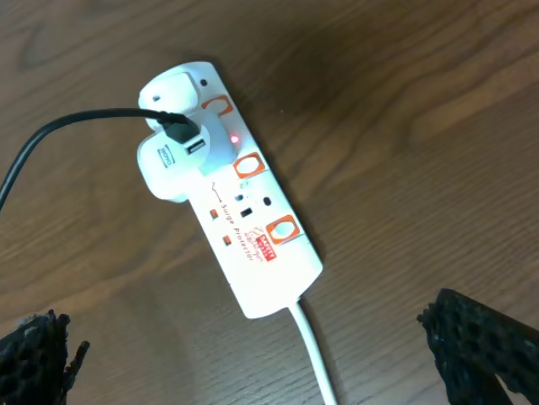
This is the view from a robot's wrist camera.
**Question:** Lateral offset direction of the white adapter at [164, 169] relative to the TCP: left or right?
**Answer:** Left

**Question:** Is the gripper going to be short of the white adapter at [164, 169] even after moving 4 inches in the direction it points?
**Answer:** Yes

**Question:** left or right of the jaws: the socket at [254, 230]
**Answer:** Right

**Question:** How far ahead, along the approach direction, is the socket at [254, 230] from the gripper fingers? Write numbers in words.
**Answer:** Six inches

